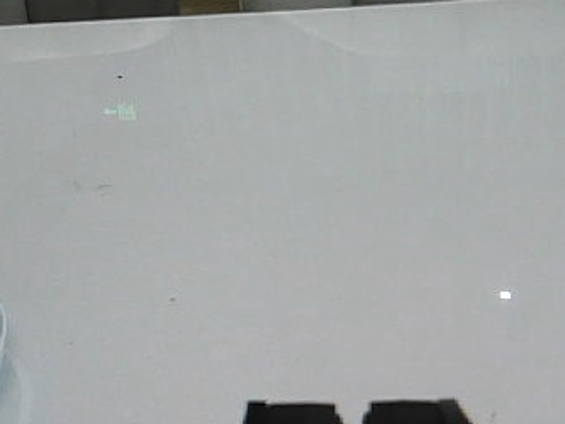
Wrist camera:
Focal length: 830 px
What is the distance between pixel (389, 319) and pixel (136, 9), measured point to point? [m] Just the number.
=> 0.846
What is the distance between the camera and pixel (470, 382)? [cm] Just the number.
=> 36.0
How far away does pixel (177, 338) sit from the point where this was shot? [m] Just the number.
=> 0.416
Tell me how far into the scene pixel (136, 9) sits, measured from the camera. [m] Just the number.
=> 1.148
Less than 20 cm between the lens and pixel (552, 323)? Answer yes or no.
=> no
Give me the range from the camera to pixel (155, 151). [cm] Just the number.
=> 61.8
